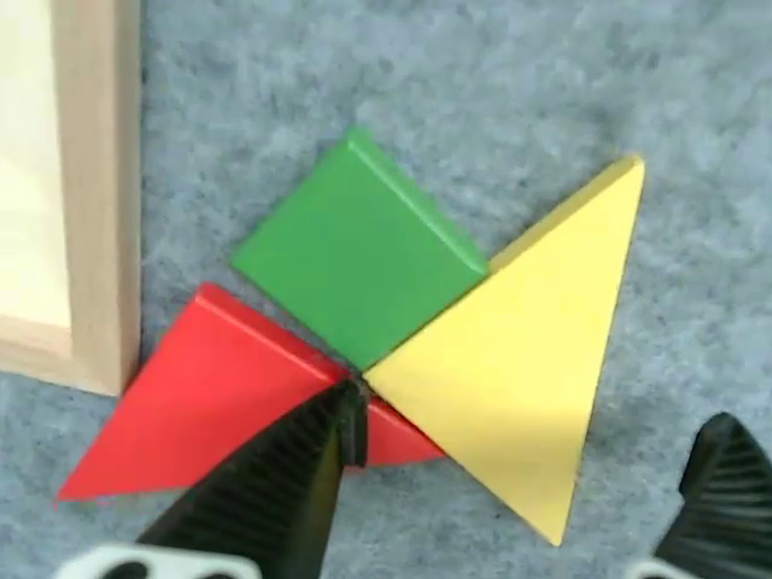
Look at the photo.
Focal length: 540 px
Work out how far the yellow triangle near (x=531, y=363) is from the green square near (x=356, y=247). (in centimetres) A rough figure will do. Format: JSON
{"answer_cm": 4}

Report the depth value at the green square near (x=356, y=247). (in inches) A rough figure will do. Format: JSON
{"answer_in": 4}

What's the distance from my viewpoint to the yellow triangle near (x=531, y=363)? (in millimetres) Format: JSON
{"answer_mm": 109}

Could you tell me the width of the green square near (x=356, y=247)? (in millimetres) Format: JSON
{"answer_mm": 35}

